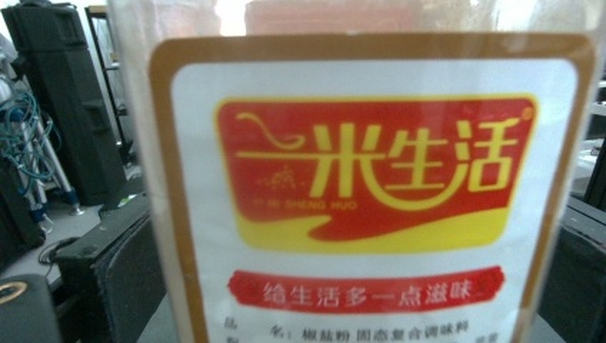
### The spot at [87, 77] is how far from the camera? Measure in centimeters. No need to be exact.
186 centimeters

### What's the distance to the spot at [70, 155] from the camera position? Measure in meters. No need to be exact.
1.88 meters

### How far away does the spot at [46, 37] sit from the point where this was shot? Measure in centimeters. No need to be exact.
166 centimeters

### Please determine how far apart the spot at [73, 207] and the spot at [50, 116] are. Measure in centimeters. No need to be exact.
59 centimeters

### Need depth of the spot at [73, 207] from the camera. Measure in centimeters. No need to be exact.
199 centimeters

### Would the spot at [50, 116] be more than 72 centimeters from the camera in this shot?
yep

